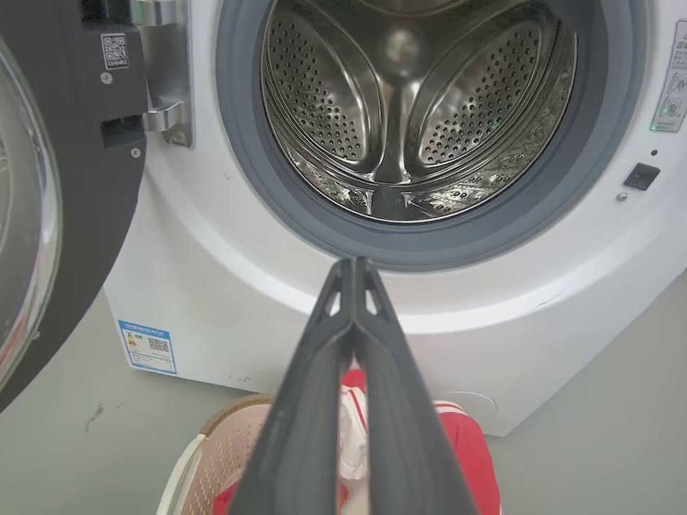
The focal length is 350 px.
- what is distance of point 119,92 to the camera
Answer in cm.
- 24.3 cm
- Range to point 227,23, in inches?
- 10.4 in
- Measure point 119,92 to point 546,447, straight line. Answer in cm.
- 76.4 cm
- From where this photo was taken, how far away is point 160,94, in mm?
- 299 mm
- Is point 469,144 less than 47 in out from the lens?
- yes
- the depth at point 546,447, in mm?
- 600 mm
